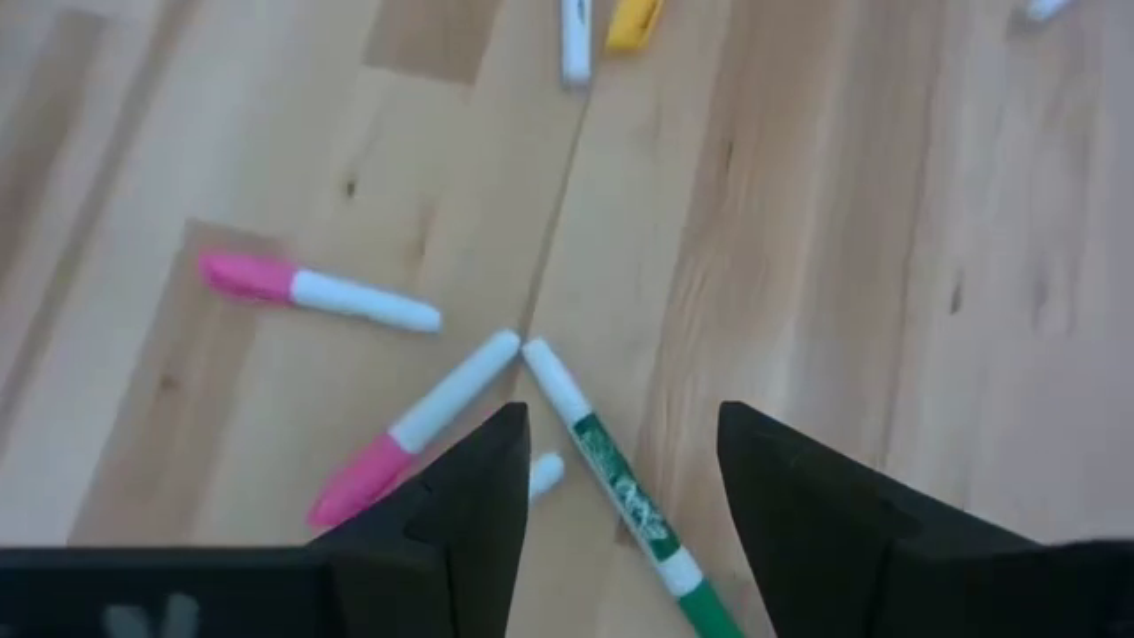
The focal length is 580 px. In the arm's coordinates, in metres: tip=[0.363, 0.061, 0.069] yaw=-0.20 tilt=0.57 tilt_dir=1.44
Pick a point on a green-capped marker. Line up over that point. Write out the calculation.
Green-capped marker: pixel (621, 488)
Where the gripper would land: (612, 428)
Gap right in the picture ≈ 0.003 m
Gap up in the picture ≈ -0.018 m
Picture right, in the arm's axes = (cos(yaw), sin(yaw)) = (cos(-0.20), sin(-0.20)) = (0.980, -0.199)
Picture up, in the arm's axes = (-sin(yaw), cos(yaw)) = (0.199, 0.980)
Move = gap right * picture right + gap up * picture up = 0.003 * (0.980, -0.199) + (-0.018) * (0.199, 0.980) = (-0.001, -0.018) m
New position = tip + move = (0.363, 0.061) + (-0.001, -0.018) = (0.362, 0.043) m
Distance to move = sqrt((-0.001)^2 + (-0.018)^2) = 0.018 m
Already lined up (within 0.02 m)? 0.018 < 0.02, so yes
